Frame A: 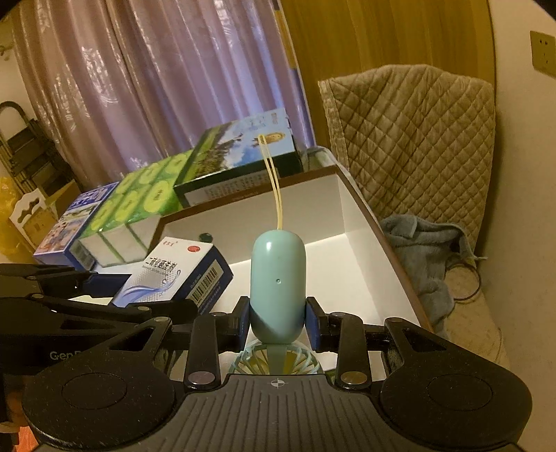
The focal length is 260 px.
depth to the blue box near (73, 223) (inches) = 20.3
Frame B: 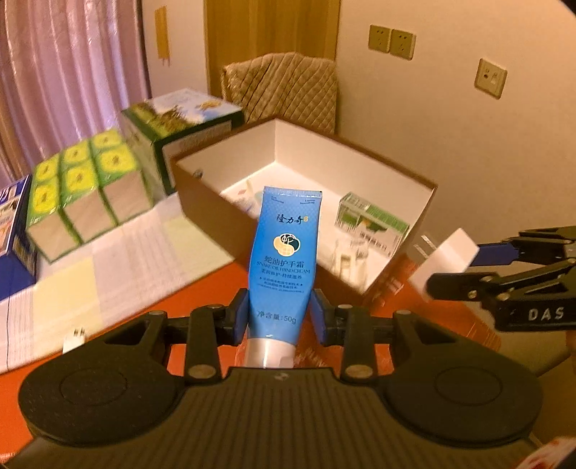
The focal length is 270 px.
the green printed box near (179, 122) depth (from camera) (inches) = 18.0
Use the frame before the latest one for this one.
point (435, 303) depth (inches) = 20.9
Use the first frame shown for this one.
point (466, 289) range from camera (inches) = 21.7
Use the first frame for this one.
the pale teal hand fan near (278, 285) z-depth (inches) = 4.9
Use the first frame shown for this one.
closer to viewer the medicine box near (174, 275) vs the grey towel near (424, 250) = medicine box
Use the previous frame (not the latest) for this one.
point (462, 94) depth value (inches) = 14.7
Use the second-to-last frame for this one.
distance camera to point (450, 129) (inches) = 16.9
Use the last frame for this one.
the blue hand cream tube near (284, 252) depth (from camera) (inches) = 6.5
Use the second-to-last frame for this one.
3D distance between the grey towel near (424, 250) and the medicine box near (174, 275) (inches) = 22.4
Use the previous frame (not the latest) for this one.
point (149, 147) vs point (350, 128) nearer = point (350, 128)
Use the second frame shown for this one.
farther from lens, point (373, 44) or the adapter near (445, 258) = point (373, 44)
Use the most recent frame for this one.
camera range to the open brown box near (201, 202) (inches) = 14.5
